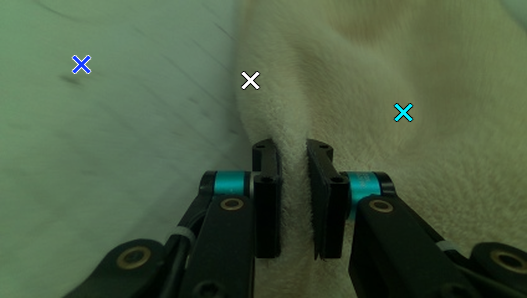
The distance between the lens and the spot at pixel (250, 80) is 11.8 centimetres.
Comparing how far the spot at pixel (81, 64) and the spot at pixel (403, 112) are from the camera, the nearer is the spot at pixel (81, 64).
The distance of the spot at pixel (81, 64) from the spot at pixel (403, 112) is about 16.6 centimetres.
